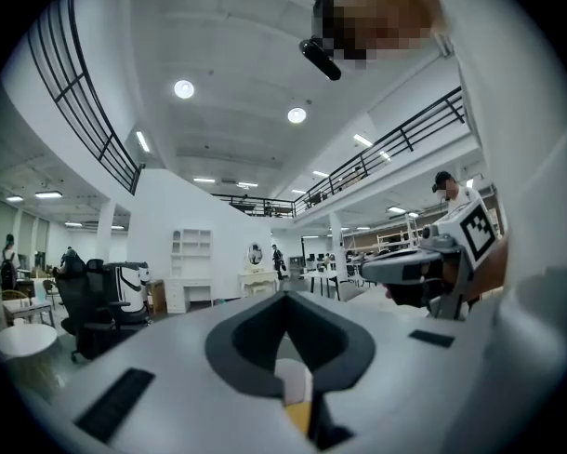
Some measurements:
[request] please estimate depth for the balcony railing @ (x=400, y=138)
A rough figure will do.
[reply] 8 feet.
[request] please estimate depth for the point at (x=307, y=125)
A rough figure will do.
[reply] 15 feet.
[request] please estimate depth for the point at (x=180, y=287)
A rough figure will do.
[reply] 8 feet.
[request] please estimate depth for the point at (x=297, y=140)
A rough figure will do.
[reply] 18 feet.
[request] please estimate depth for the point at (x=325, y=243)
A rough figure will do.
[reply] 26 feet.
